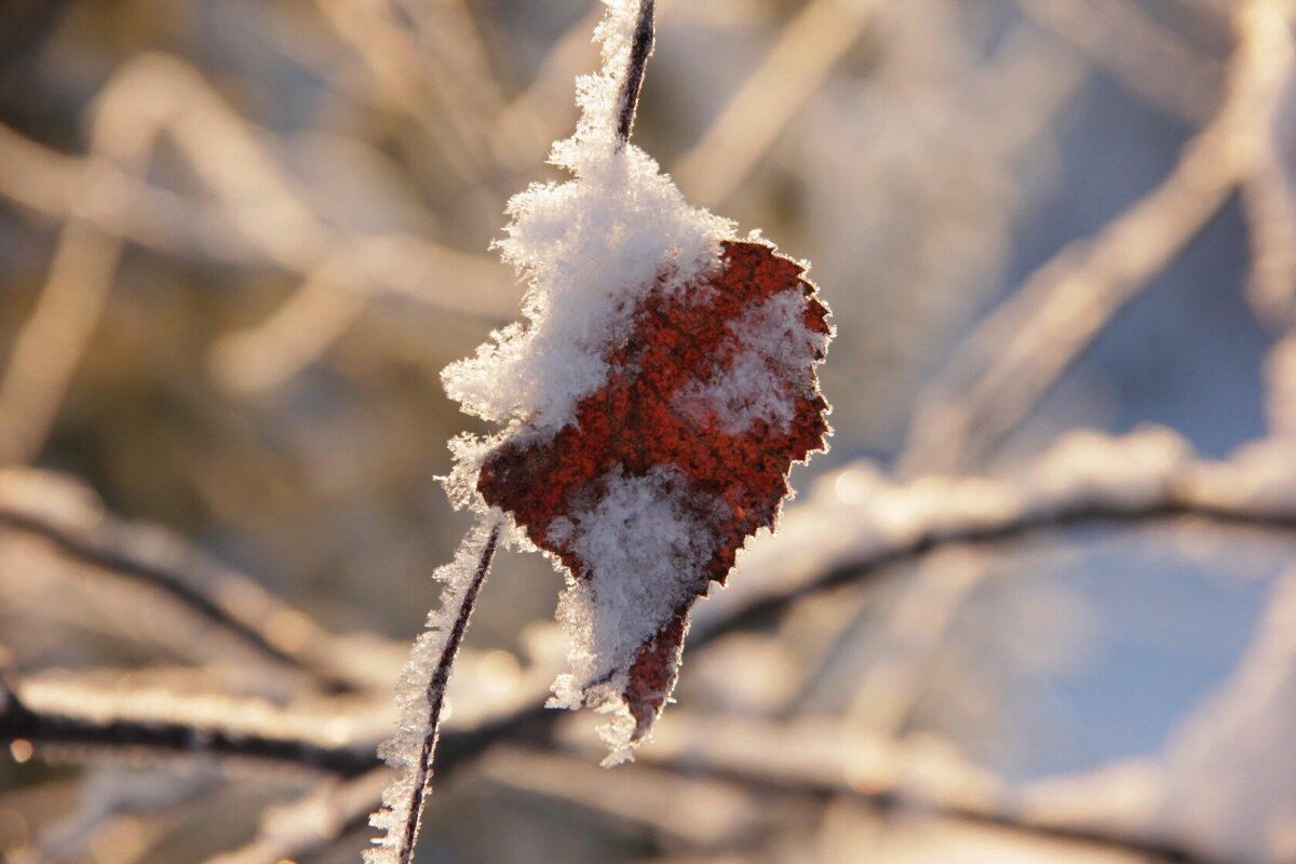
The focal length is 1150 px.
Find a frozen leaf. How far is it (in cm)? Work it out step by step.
Pixel: (667, 470)
Edge pixels: (558, 700), (772, 248)
Span in the image = √((772 - 558)² + (700 - 248)²) = 500 px
Real span ≈ 3.8 cm
Depth = focal length × real span / span in the image = 1150 × 3.8 / 500 = 8.7 cm
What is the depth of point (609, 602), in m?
0.087
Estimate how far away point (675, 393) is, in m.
0.088
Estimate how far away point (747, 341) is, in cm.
8.8
